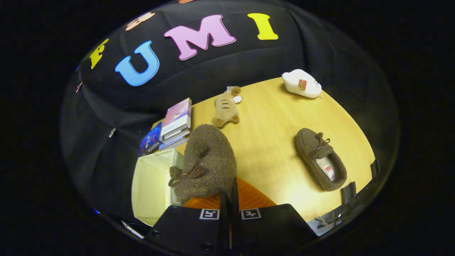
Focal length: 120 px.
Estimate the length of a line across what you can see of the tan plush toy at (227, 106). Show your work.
True size ≈ 10.4 cm
Opposite edges: (214, 106), (237, 107)
Size in the image = sqrt((237 - 214)^2 + (107 - 106)^2) = 23 px
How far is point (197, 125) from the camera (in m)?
0.58
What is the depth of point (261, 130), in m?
0.43
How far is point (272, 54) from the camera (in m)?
0.58
